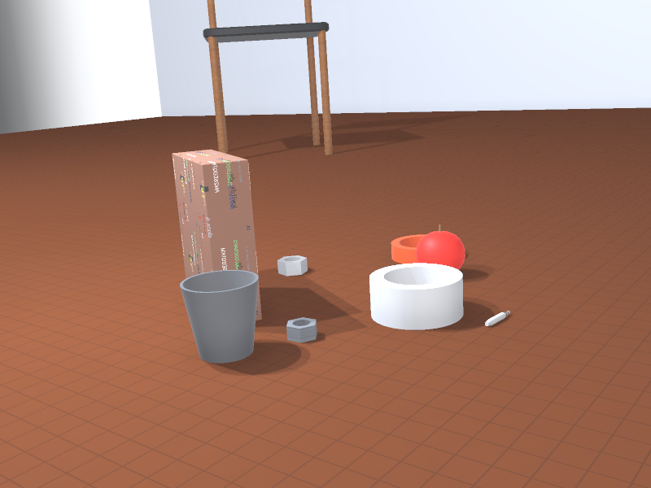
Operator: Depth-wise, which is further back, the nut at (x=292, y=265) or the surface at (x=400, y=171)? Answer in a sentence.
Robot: The surface at (x=400, y=171) is further.
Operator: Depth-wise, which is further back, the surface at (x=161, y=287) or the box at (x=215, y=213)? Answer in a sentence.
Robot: The surface at (x=161, y=287) is further.
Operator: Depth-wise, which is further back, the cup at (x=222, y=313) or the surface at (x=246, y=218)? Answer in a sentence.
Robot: The surface at (x=246, y=218) is further.
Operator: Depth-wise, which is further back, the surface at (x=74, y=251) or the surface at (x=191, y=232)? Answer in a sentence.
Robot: The surface at (x=74, y=251) is further.
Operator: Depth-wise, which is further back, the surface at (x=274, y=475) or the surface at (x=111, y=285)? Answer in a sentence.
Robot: The surface at (x=111, y=285) is further.
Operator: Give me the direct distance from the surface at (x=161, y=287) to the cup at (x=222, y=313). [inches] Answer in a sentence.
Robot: The distance is about 13.3 in.
